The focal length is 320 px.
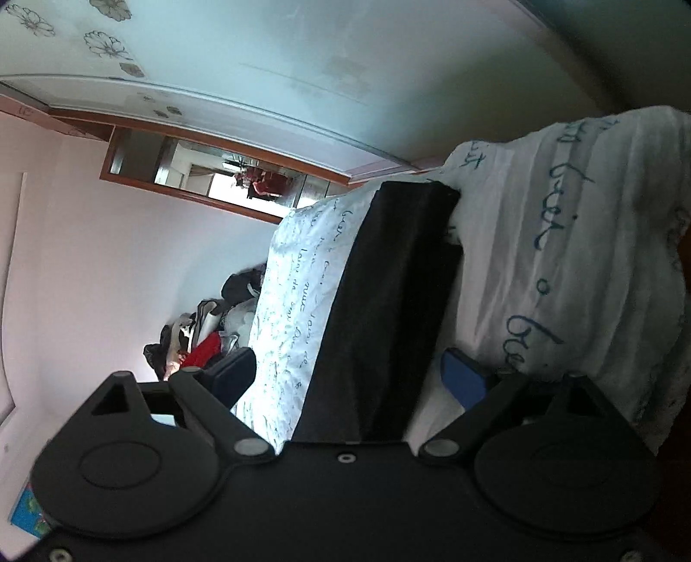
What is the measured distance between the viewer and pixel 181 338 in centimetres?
230.2

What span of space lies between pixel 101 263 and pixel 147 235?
53.8 centimetres

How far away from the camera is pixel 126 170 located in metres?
2.32

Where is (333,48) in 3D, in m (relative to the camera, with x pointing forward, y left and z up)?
(0.406, 0.024, 0.365)

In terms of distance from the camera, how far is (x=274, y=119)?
87.8cm

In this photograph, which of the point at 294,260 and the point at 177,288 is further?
the point at 177,288

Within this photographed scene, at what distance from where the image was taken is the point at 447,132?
0.58 metres

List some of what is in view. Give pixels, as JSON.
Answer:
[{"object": "pants", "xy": [389, 303]}]

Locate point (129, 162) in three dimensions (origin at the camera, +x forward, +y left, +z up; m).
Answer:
(2.339, 2.064, 1.115)

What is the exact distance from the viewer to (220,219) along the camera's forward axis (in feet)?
8.42

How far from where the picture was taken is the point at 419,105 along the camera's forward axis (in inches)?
20.17

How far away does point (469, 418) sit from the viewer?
6.7 centimetres

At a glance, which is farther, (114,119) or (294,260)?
(114,119)

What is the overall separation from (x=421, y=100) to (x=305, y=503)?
585 mm

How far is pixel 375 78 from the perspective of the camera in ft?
1.53

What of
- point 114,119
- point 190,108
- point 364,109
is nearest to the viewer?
point 364,109

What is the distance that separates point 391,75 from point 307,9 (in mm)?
182

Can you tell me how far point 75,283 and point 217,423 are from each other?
10.698 feet
